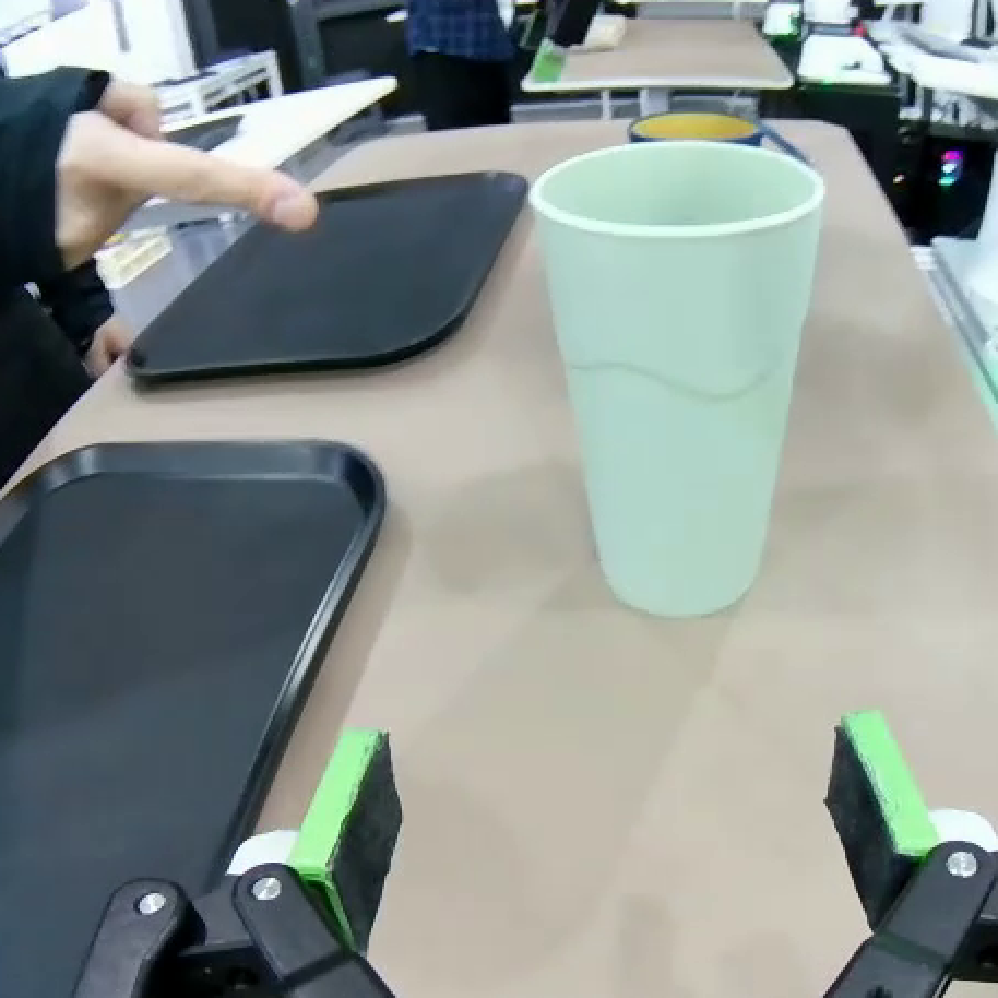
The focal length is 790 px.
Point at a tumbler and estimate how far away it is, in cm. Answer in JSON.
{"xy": [680, 372], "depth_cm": 22.3}
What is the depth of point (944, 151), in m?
2.391
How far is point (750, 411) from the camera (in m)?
0.240
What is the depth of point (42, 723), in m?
0.267
